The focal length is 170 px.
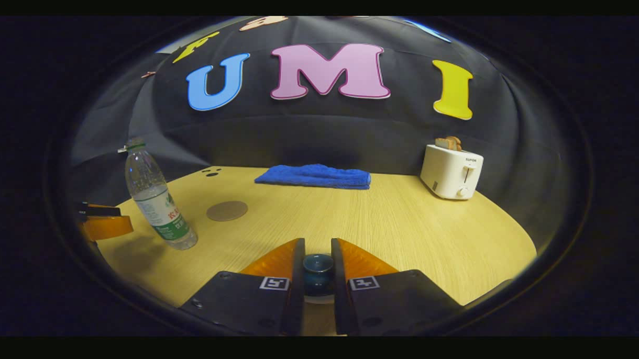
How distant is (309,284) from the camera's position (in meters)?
0.090

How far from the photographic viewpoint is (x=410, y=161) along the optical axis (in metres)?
0.572

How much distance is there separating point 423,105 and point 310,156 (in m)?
0.472

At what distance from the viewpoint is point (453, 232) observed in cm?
24.7

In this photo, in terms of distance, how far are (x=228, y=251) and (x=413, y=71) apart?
2.425 ft

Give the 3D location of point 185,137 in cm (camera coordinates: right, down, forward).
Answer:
(-61.4, -21.9, 56.3)

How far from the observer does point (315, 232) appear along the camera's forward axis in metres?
0.292

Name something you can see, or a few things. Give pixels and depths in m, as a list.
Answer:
- teacup lid (317,266): 0.099 m

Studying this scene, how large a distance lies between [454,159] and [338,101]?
0.409 meters

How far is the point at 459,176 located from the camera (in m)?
0.346

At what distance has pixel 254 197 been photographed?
1.424ft

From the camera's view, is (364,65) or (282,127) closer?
(364,65)

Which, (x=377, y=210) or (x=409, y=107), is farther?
(x=409, y=107)

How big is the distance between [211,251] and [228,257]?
3.7cm

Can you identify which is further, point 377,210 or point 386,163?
point 386,163

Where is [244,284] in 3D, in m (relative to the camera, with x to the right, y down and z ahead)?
(-0.037, 0.058, 0.061)

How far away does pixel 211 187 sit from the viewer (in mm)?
493

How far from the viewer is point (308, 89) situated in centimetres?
48.4
